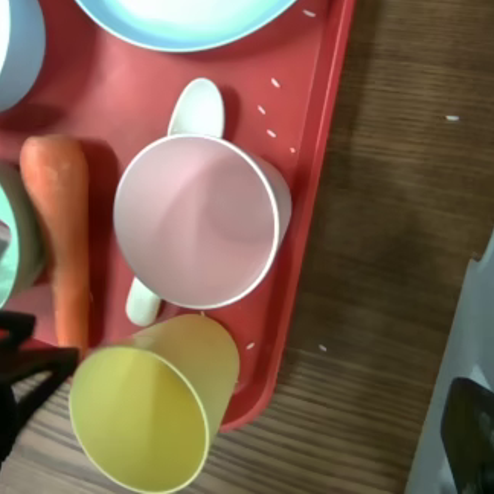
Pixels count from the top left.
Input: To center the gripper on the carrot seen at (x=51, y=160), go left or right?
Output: Left.
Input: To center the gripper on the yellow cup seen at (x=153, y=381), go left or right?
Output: Left.
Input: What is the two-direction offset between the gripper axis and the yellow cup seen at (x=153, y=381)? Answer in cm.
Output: Left by 4.4 cm, down by 14.5 cm.
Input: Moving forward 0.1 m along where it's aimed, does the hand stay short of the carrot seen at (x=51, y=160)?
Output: Yes.
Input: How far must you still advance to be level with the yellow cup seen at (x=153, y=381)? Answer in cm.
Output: 16.1 cm.
